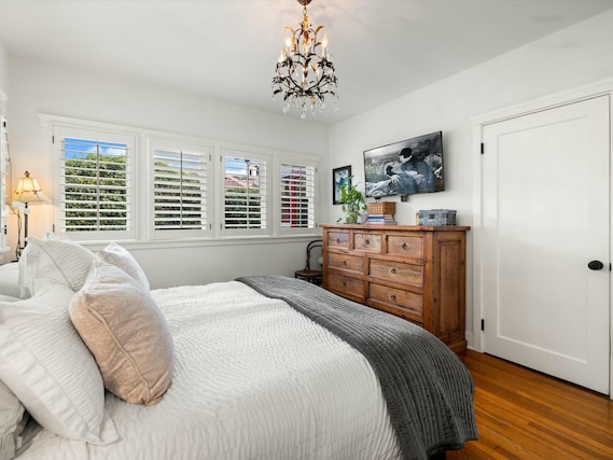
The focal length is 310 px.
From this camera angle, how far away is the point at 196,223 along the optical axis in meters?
3.58

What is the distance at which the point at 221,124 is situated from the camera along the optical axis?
3732 millimetres

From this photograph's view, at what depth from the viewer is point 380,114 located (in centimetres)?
387

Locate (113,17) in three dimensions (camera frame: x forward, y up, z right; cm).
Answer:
(216, 152, -139)

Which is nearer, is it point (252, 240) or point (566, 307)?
point (566, 307)

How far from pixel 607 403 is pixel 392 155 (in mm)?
2692

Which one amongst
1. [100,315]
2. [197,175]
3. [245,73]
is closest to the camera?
[100,315]

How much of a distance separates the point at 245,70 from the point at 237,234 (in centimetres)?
186

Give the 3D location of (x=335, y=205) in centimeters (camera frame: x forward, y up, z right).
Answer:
(457, 37, 43)

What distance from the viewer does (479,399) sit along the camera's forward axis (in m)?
2.16

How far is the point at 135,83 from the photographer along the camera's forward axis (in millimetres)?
3189

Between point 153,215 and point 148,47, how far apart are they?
161cm

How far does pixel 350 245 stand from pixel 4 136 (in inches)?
127

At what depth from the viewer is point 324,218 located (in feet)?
15.4

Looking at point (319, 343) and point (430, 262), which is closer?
point (319, 343)

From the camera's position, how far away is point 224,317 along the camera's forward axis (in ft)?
5.69

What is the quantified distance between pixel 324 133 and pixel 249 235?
1.97 meters

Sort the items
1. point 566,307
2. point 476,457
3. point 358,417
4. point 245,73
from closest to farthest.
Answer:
point 358,417, point 476,457, point 566,307, point 245,73

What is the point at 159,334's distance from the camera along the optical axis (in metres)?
1.04

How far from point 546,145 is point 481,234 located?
88cm

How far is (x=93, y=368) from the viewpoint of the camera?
0.90 metres

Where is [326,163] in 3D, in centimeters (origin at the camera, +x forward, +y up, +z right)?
(467, 101, 30)

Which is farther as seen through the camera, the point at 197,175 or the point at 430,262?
the point at 197,175
